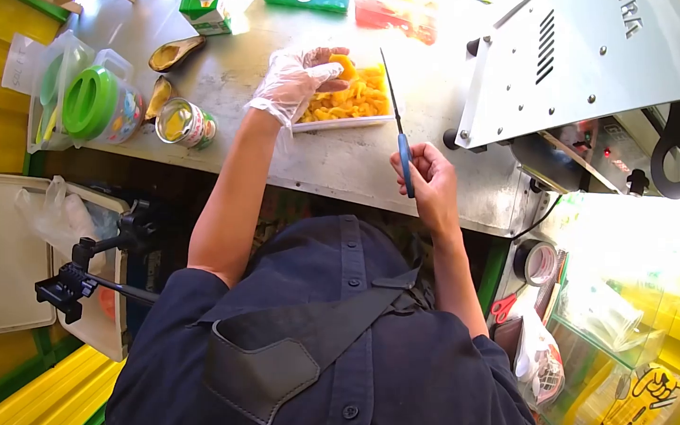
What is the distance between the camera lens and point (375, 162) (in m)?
0.508

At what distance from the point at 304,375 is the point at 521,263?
0.531 m

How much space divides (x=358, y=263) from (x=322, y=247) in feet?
0.178

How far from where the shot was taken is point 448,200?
363 mm

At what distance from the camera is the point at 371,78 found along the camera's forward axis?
475mm

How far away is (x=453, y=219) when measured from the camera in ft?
1.224

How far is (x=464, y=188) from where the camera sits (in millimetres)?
517

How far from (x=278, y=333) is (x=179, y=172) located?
1149 mm

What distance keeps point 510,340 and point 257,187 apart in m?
0.597

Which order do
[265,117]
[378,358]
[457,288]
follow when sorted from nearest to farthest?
[378,358] → [265,117] → [457,288]

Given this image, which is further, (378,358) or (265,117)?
(265,117)

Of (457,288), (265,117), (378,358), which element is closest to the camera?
(378,358)

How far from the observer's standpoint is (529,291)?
537 mm

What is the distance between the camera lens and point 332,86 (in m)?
0.382

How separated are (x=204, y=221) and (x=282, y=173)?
0.184 m

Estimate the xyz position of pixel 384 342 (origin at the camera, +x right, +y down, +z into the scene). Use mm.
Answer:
(39, 110, 228)

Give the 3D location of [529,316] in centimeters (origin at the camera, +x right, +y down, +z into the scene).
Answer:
(42.8, 23.4, 52.3)

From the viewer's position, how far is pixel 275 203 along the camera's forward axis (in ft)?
4.444

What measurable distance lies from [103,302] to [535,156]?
1101 millimetres

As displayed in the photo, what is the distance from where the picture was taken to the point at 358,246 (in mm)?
388

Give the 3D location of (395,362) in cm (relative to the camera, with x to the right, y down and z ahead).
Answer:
(4.4, 11.8, 20.4)
